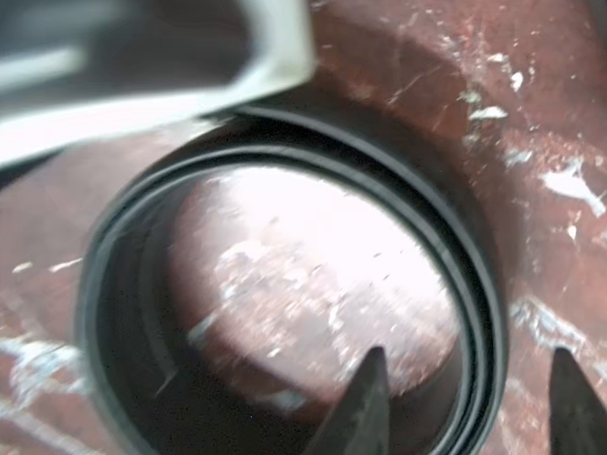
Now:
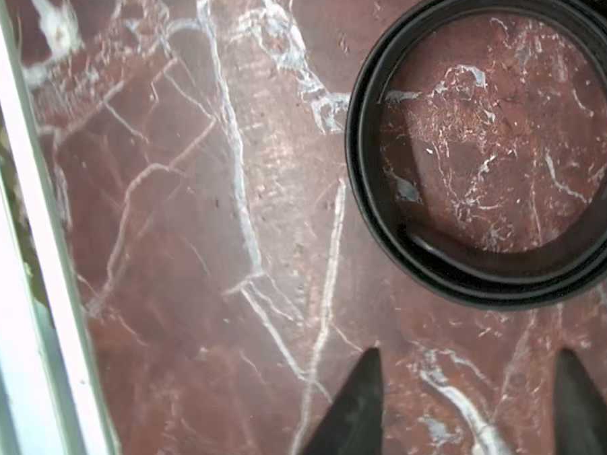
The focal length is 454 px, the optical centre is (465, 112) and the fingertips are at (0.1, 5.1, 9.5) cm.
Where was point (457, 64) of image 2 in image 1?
[219, 256]
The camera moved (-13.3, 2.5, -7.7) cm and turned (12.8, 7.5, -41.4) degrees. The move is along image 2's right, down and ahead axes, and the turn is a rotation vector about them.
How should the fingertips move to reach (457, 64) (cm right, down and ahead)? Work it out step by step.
In image 1: (219, 256)
Lens distortion: small
With the camera's turn undone = (219, 256) rotated by (-12.8, -7.5, 41.4) degrees = (46, 126)
Shift in x = 46 - 457 = -411 px
Pixels from centre = 46 - 465 = -419 px
Depth = (focal length × move right - pixels from centre × move ahead) / shift = (454 × (-13.3) - (-419) × (-7.7)) / (-411) = (-6038.2 - 3226.3) / (-411) = -9264.5 / (-411) = 22.5 cm
Right of the camera ≈ -0.4 cm
Down from the camera ≈ -2.2 cm
Offset = (right, down, depth) - fingertips = (-0.4, -2.2, 22.5) - (0.1, 5.1, 9.5) = (-0.5, -7.3, 13.0) cm
Would the fingertips close on that exact spot? no
